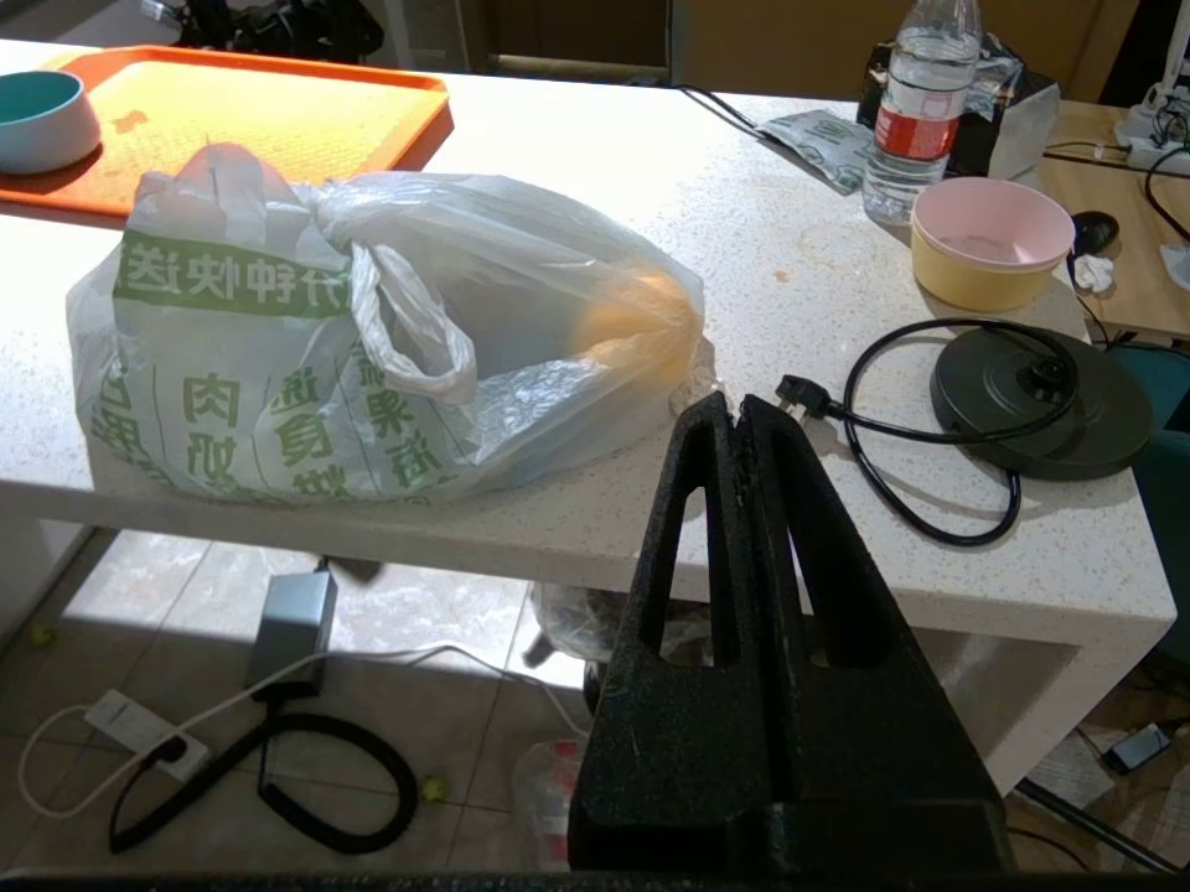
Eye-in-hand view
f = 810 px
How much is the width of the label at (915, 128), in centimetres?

6.3 cm.

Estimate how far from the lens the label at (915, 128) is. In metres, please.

0.645 m.

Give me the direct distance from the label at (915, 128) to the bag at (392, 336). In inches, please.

18.2 in.

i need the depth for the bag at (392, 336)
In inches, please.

15.1 in.

